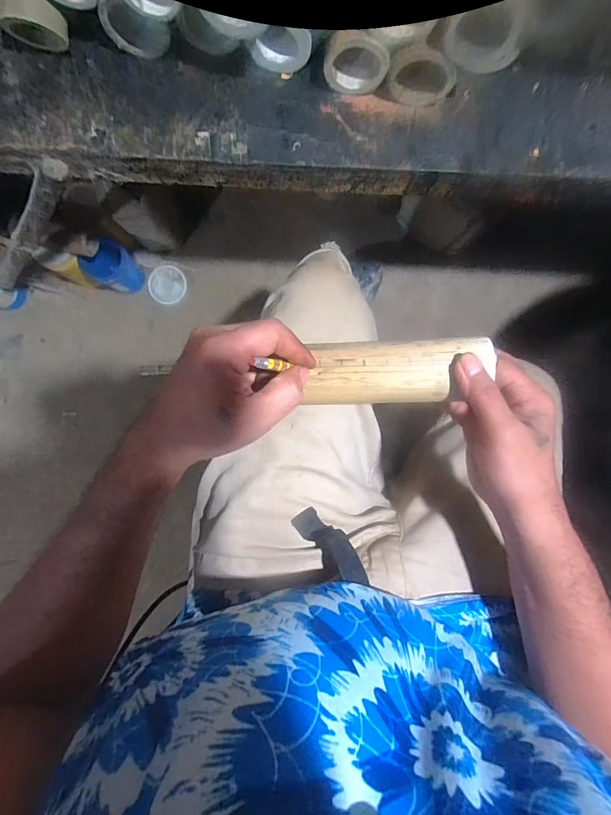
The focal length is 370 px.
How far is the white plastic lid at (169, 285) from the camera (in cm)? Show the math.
Opposite edges: (167, 263), (167, 306)
True size ≈ 9.8 cm
Size in pixels = 306 - 263 = 43 px
Distance = focal length · true size / size in pixels = 370 · 9.8 / 43 = 84.3 cm
